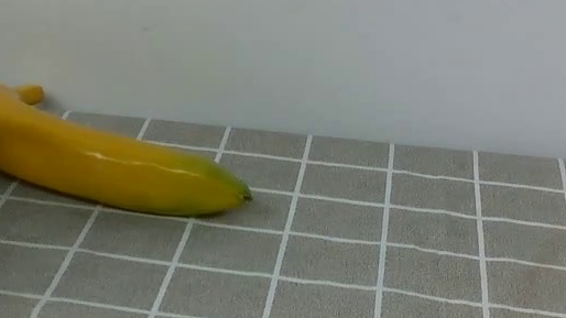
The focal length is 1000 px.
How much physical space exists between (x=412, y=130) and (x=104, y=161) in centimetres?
18.8

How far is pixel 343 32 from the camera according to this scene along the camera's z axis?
1.786 feet

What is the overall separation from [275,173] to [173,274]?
10.8cm

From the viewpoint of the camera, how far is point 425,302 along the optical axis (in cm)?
42.3

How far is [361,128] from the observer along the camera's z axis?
22.53 inches

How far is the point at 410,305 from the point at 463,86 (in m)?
0.17

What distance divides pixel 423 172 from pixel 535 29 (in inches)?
3.66

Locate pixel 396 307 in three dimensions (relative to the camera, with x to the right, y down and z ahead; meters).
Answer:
(0.048, 0.063, 0.419)

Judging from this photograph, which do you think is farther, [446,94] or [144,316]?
[446,94]

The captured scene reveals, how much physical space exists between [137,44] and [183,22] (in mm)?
31

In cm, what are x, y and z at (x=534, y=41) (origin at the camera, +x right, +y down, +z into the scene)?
(13.1, -6.1, 53.6)

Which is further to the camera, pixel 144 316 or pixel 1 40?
pixel 1 40

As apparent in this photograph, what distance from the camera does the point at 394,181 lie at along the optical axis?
20.57 inches

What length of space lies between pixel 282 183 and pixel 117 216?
8.9 centimetres

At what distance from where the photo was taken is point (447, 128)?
0.57 m

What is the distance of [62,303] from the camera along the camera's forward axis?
1.362 feet

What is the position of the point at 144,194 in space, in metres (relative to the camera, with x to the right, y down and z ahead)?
(-0.065, 0.017, 0.469)

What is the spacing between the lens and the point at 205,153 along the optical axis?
21.49 inches

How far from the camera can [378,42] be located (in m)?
0.55

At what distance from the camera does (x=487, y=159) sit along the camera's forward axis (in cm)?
55.2
